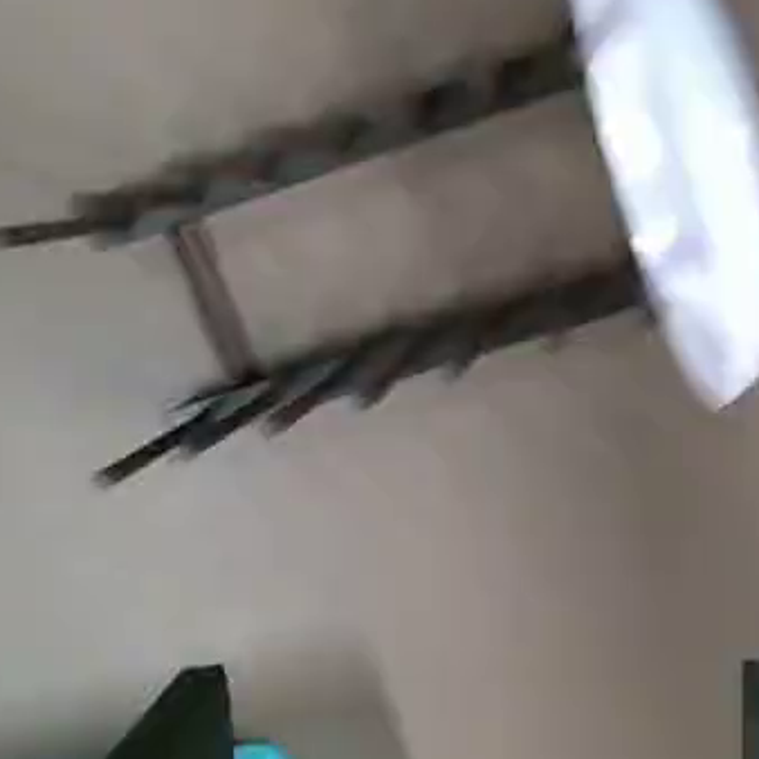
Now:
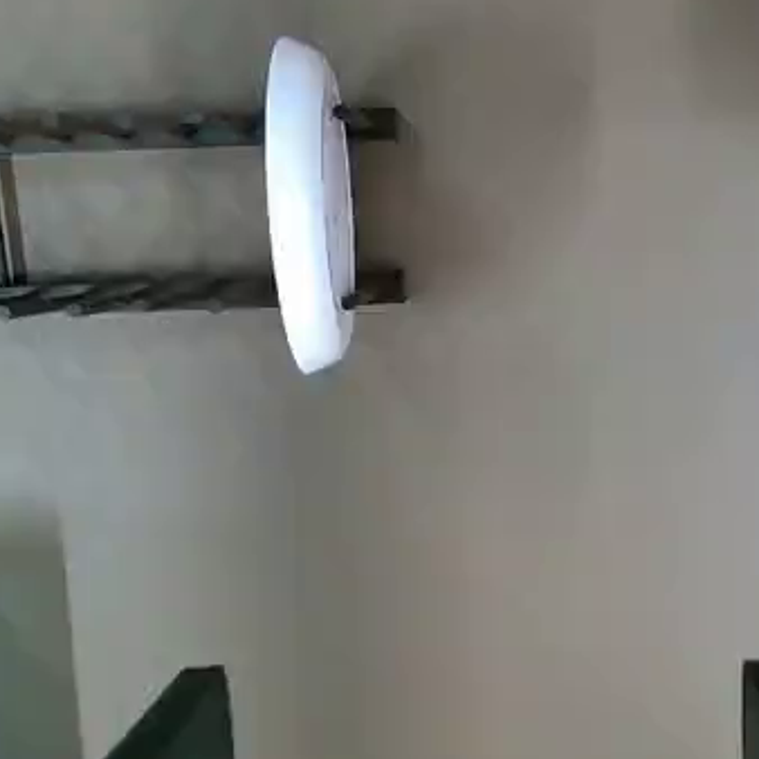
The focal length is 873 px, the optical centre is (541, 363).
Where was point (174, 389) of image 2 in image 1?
[476, 465]
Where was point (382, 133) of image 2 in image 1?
hidden
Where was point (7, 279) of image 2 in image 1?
[238, 379]
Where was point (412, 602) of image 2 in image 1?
out of view
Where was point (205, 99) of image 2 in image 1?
[428, 73]
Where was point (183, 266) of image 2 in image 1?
[450, 301]
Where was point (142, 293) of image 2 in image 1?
[412, 350]
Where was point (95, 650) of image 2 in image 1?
out of view
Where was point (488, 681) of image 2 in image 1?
out of view
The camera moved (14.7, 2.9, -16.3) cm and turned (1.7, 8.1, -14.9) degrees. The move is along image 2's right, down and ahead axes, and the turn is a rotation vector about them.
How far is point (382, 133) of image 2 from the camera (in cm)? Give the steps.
Same point in image 1: hidden, so can't triangulate
Depth ≈ 57.0 cm
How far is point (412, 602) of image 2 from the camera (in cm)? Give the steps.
Same point in image 1: out of view, so can't triangulate
Depth ≈ 64.0 cm
